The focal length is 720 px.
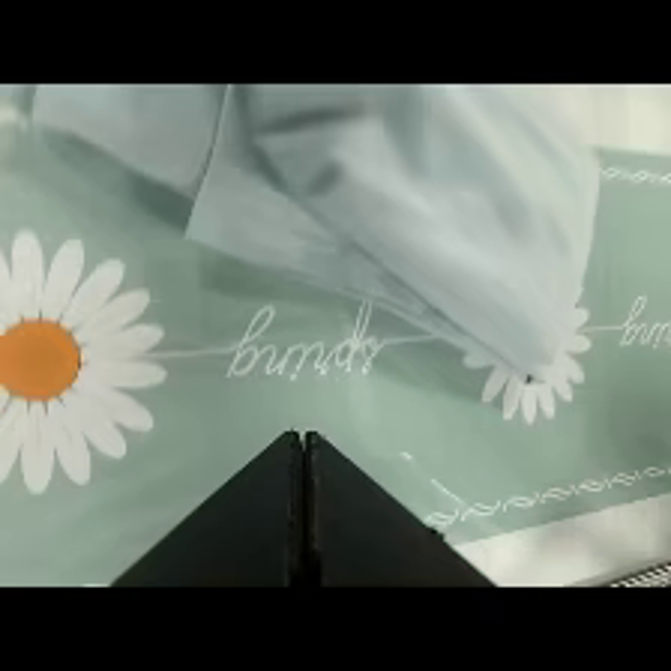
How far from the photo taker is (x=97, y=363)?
0.343m

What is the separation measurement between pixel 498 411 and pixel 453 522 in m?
0.079

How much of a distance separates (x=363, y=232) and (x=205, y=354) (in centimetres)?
12.3

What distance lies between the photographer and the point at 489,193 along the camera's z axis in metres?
0.472

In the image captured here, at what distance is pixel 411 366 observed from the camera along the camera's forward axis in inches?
17.22

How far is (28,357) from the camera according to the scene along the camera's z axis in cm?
32.7

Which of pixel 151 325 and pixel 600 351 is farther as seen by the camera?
pixel 600 351

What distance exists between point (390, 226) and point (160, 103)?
0.494ft

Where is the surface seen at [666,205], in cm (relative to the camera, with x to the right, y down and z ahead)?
(27.5, -11.1, 56.0)

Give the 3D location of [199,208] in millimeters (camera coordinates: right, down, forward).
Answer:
(-59, -72, 372)

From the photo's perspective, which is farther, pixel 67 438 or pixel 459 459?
pixel 459 459

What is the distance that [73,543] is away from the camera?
334 millimetres

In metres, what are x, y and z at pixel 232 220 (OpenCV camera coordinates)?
(-0.043, -0.067, 0.381)

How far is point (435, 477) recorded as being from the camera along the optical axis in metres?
0.444

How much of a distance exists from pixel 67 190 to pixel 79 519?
155mm

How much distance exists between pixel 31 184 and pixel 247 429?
0.525 feet

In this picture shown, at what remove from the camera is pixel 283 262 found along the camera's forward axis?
39.5cm

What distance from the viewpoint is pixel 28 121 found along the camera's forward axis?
33.2 cm

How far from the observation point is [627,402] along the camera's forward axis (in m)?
0.536

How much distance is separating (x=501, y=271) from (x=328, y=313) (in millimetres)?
137

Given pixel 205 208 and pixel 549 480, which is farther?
pixel 549 480
